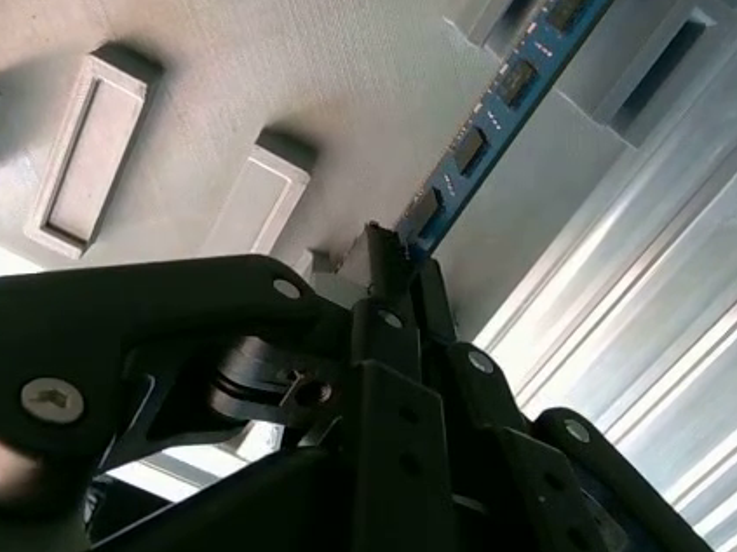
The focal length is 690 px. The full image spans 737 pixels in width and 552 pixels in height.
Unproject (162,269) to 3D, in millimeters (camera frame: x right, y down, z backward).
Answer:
(-32, -1, -106)

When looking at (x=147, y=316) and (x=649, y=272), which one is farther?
(x=649, y=272)

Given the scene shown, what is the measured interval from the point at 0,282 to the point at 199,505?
40 millimetres

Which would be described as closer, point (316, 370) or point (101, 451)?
point (101, 451)

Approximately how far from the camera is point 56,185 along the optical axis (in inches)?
7.46

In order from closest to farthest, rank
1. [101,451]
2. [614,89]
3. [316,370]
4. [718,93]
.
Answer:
[101,451] < [316,370] < [614,89] < [718,93]

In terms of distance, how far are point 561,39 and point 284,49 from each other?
0.075 m

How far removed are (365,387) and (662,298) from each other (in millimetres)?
159

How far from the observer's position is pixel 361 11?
0.592ft

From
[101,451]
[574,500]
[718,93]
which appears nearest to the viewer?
[101,451]

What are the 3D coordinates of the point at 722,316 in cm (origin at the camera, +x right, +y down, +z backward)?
(11.4, 1.3, -22.7)

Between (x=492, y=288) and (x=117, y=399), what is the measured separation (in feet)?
0.504

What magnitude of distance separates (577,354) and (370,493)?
17.1 cm

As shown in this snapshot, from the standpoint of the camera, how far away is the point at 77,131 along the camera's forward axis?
0.183 meters

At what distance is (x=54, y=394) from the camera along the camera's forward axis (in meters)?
0.075

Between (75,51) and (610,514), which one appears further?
(75,51)

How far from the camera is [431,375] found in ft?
0.420

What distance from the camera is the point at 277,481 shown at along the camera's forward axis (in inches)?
3.22

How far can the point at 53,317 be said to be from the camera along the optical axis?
85mm

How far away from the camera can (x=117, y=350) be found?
0.282 feet

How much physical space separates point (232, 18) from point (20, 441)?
0.141 meters

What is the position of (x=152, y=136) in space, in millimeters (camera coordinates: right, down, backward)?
(-61, -39, -195)

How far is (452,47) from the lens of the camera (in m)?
0.185
